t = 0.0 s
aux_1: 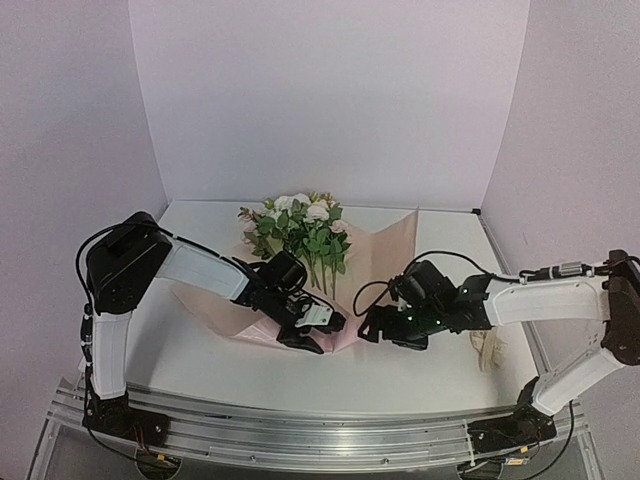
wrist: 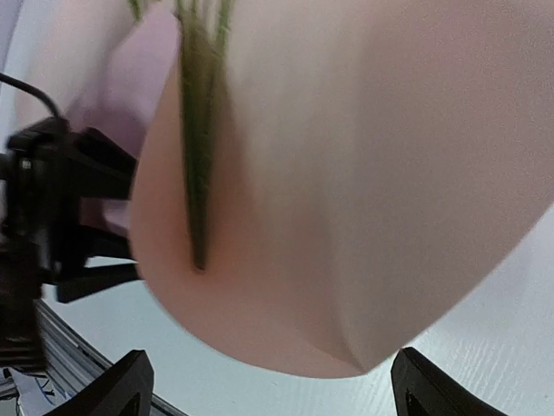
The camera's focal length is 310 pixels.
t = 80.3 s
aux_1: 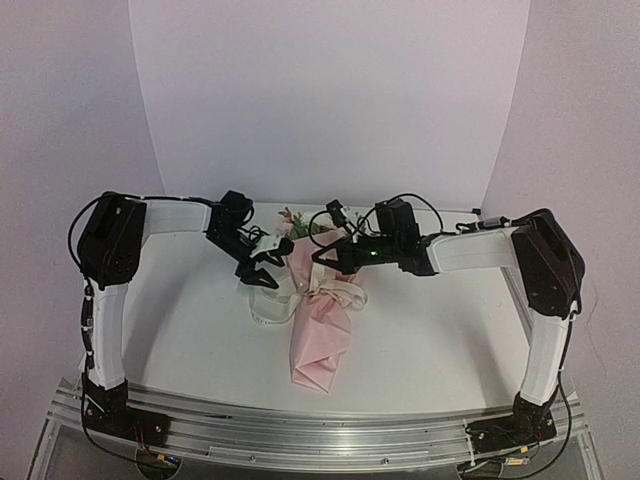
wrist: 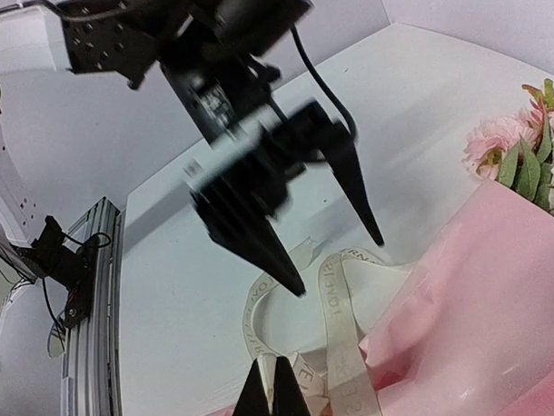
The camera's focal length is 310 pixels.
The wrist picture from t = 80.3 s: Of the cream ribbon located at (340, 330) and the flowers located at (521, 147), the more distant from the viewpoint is the cream ribbon.
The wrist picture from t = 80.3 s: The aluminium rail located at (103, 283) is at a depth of 464 mm.
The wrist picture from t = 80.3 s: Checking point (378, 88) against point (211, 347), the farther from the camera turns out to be point (378, 88).
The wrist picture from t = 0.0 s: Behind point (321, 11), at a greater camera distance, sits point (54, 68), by 151 mm.
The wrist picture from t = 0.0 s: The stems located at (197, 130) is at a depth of 187 mm.
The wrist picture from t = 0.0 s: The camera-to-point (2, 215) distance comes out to 124 mm.
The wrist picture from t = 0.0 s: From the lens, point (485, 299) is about 125 mm away.
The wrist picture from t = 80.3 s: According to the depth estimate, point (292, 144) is 180 mm from the camera.
